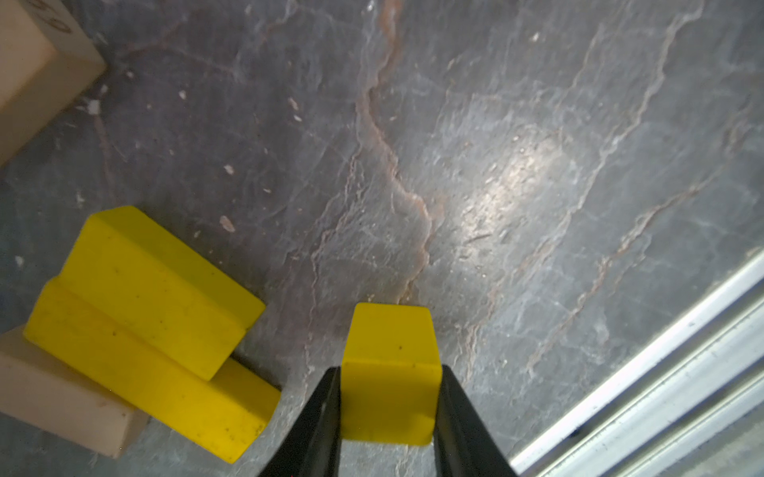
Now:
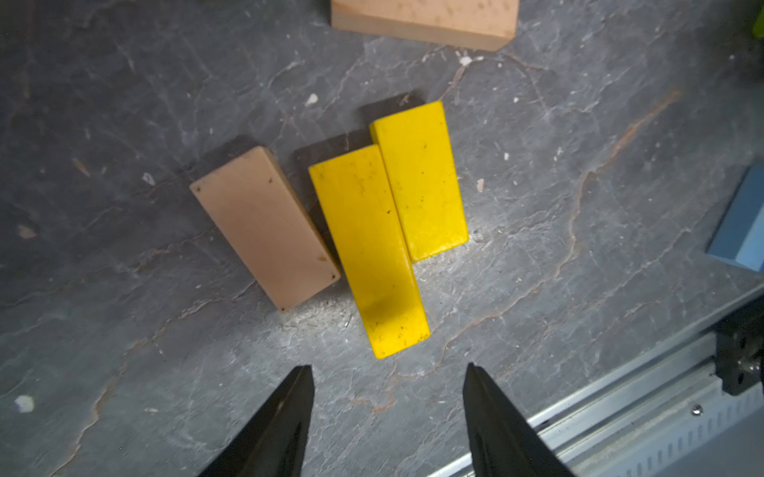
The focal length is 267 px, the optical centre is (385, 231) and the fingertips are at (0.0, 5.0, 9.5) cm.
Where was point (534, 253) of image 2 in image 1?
[367, 253]
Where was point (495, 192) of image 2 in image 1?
[250, 219]
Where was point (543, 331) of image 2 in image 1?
[464, 338]
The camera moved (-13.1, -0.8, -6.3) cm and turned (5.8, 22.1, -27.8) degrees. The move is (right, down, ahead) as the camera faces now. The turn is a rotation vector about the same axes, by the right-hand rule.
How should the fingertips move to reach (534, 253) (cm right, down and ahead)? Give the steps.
In image 1: (367, 253)
Lens distortion: small
Without the rotation = (367, 253) rotated by (-5.8, -22.1, 27.8) degrees = (242, 245)
Shift in x = 242 - 534 = -292 px
Pixels from centre = 242 - 385 = -143 px
Depth = (focal length * move right - pixels from centre * move ahead) / shift = (267 * (-13.1) - (-143) * (-6.3)) / (-292) = (-3497.7 - 900.9) / (-292) = -4398.6 / (-292) = 15.1 cm
Right of the camera = (x - centre x) * depth / focal length = (534 - 385) * 15.1 / 267 = 8.4 cm
Down from the camera = (y - centre y) * depth / focal length = (253 - 231) * 15.1 / 267 = 1.2 cm
From the fingertips = (right, down, depth) - fingertips = (8.4, 1.2, 15.1) - (0.0, 5.0, 9.5) = (8.4, -3.8, 5.6) cm
Would closing now pinch that exact spot? no
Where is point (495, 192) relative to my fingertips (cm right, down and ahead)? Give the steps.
In image 1: (250, 219)
Lens distortion: small
Without the rotation = (250, 219) rotated by (-5.8, -22.1, 27.8) degrees = (112, 135)
Shift in x = 112 - 495 = -383 px
Pixels from centre = 112 - 385 = -273 px
Depth = (focal length * move right - pixels from centre * move ahead) / shift = (267 * (-13.1) - (-273) * (-6.3)) / (-383) = (-3497.7 - 1719.9) / (-383) = -5217.6 / (-383) = 13.6 cm
Right of the camera = (x - centre x) * depth / focal length = (495 - 385) * 13.6 / 267 = 5.6 cm
Down from the camera = (y - centre y) * depth / focal length = (192 - 231) * 13.6 / 267 = -2.0 cm
From the fingertips = (right, down, depth) - fingertips = (5.6, -2.0, 13.6) - (0.0, 5.0, 9.5) = (5.6, -7.0, 4.1) cm
Would closing now pinch that exact spot? no
